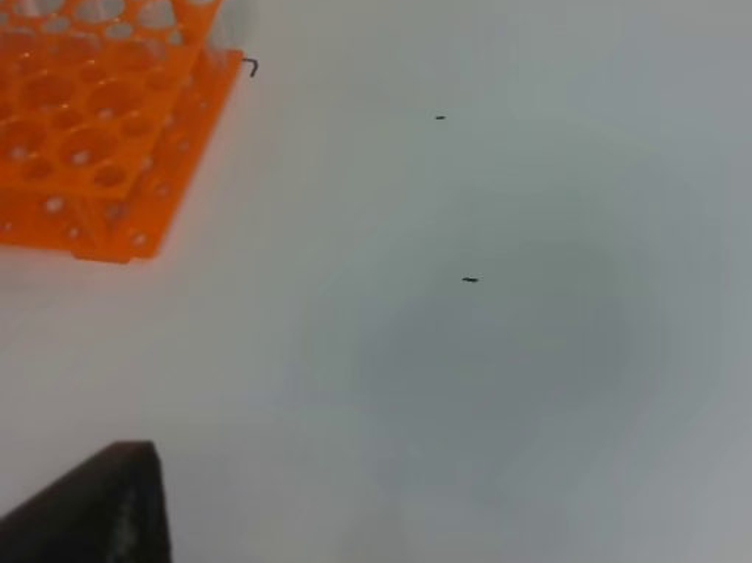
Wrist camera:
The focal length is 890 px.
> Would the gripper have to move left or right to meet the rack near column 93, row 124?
left
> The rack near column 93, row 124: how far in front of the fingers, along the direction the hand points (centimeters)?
35.4
